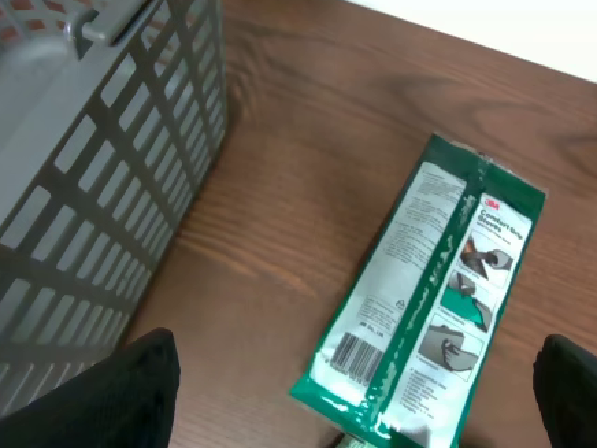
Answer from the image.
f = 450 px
### With respect to the TCP, which is closer, the barcode or the grey basket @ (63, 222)?
The grey basket.

### If the hand keeps moving straight where it points, how far until the fingertips are level with the packet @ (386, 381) (cm)?
19 cm.

### Compute the lateral displacement of the packet from the center of the fingertips. Give it in cm.
2 cm right.

